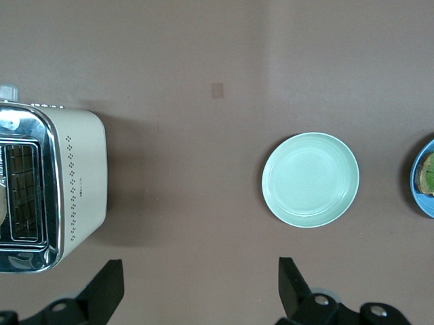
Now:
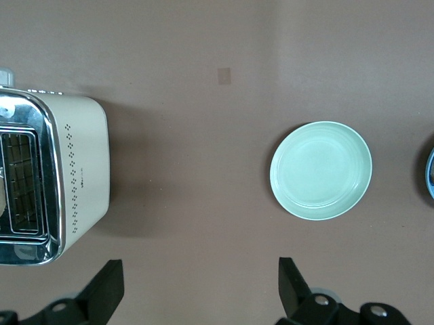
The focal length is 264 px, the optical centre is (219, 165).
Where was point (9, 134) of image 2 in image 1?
[13, 145]
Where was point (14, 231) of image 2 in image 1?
[14, 239]
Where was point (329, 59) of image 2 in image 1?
[315, 74]
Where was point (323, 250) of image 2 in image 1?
[315, 258]
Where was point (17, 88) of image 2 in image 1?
[22, 102]
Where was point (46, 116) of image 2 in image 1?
[49, 128]
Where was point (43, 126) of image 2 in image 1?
[45, 138]
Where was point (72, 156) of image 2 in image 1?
[72, 166]
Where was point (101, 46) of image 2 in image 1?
[100, 63]
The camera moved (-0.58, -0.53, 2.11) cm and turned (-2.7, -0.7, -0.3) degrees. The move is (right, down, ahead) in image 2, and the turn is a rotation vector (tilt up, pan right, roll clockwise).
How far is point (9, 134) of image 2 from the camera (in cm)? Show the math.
In image 1: (13, 145)
Lens distortion: small
Without the rotation = (13, 145) rotated by (2.7, 0.7, 0.3) degrees = (17, 132)
Disparity in x = 17 - 9 = 8 px, too small to triangulate
Depth by eye: about 34.4 cm
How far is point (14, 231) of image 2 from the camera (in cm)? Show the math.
In image 1: (14, 239)
Lens distortion: small
Without the rotation = (14, 239) rotated by (2.7, 0.7, 0.3) degrees = (21, 224)
Disparity in x = 21 - 14 = 7 px, too small to triangulate
Depth by eye: about 36.4 cm
